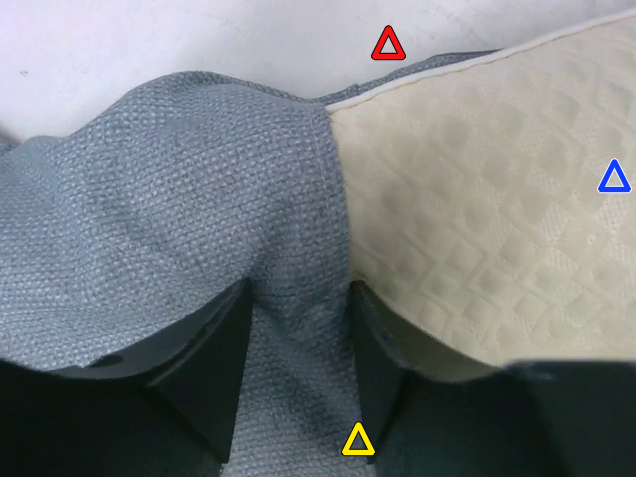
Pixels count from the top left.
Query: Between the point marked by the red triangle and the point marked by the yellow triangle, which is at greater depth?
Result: point marked by the red triangle
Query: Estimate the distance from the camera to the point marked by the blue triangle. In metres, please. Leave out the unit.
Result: 0.150
